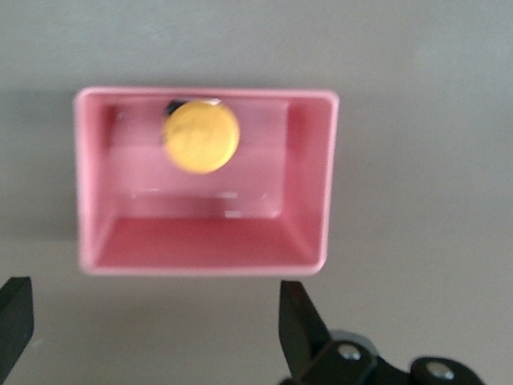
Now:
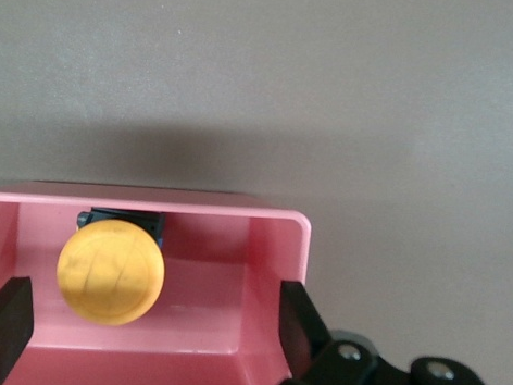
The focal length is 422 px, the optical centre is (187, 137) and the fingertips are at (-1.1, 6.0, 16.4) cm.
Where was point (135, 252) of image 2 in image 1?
[220, 119]
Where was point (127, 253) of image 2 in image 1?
[214, 120]
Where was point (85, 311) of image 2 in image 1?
[187, 161]
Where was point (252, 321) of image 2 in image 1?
[292, 189]
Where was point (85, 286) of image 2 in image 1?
[186, 144]
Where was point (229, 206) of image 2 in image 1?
[274, 89]
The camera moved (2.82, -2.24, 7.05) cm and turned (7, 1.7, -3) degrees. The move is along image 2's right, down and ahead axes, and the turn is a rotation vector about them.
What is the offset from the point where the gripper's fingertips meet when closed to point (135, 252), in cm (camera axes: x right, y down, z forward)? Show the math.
Match in image 1: (220, 119)
Lens distortion: small
Without the rotation = (220, 119) rotated by (-7, -1.7, 3) degrees = (207, 172)
Parallax in y = 172 − 252 = -80 px
Pixels from centre = 172 − 137 = 35 px
Depth = (focal length × move down − pixels from centre × move ahead) / parallax = (422 × (-2.24) − 35 × 7.05) / (-80) = (-945.28 − 246.75) / (-80) = -1192.03 / (-80) = 14.9 cm
Right of the camera = (x − centre x) × depth / focal length = (135 − 187) × 14.9 / 422 = -1.8 cm
Down from the camera = (y − centre y) × depth / focal length = (252 − 137) × 14.9 / 422 = 4.1 cm
Offset = (right, down, depth) − fingertips = (-1.8, 4.1, 14.9) − (-1.1, 6.0, 16.4) = (-0.7, -1.9, -1.5) cm
Between the fingers? no
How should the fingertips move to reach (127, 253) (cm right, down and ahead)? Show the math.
Match in image 1: (214, 120)
Lens distortion: small
Without the rotation = (214, 120) rotated by (-7, -1.7, 3) degrees = (201, 173)
Parallax in y = 173 − 253 = -80 px
Pixels from centre = 173 − 137 = 36 px
Depth = (focal length × move down − pixels from centre × move ahead) / parallax = (422 × (-2.24) − 36 × 7.05) / (-80) = (-945.28 − 253.8) / (-80) = -1199.08 / (-80) = 15.0 cm
Right of the camera = (x − centre x) × depth / focal length = (127 − 187) × 15.0 / 422 = -2.1 cm
Down from the camera = (y − centre y) × depth / focal length = (253 − 137) × 15.0 / 422 = 4.1 cm
Offset = (right, down, depth) − fingertips = (-2.1, 4.1, 15.0) − (-1.1, 6.0, 16.4) = (-1.0, -1.9, -1.4) cm
Between the fingers? no
